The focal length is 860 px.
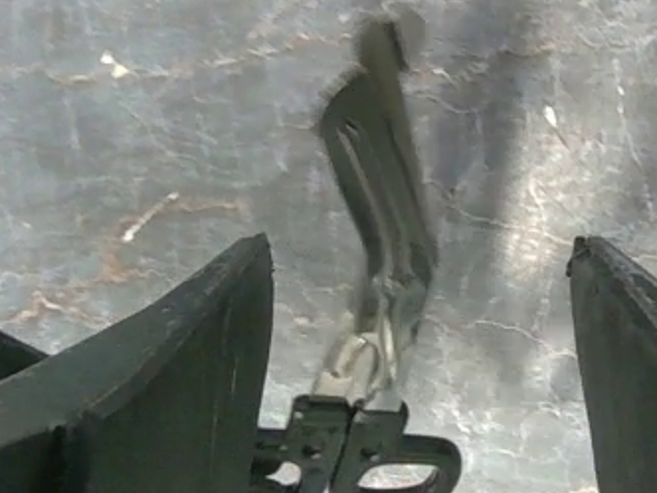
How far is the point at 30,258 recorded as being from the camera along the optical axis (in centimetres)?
35.8

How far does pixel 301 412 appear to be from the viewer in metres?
0.19

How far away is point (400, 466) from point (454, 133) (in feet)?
0.30

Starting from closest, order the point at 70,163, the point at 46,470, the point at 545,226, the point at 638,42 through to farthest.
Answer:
the point at 46,470, the point at 638,42, the point at 545,226, the point at 70,163

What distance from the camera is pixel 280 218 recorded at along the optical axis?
0.28 m

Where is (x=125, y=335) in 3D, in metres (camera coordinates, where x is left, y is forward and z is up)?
(0.023, 0.104, -0.010)

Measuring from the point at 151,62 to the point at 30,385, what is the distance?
22.8cm

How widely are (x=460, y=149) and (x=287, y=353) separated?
9.5 cm

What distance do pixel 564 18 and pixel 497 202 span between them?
5.5 cm

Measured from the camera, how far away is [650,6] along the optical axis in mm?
204

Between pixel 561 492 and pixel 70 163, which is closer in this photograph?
pixel 561 492

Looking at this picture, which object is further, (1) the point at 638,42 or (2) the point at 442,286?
(2) the point at 442,286

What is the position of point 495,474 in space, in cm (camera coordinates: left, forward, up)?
(-5.0, 25.7, -6.7)

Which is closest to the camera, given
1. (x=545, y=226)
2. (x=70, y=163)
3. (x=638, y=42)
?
(x=638, y=42)

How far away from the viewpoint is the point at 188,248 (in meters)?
0.31

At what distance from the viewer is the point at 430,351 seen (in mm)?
261

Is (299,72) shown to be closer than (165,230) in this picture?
Yes

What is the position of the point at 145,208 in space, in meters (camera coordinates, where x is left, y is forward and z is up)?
(0.064, 0.317, 0.014)

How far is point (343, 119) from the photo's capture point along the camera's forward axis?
132 millimetres

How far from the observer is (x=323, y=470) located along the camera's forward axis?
0.660 ft

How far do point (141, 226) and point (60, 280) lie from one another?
5.2cm

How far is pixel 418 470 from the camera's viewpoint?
0.738ft

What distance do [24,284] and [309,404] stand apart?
0.21 meters
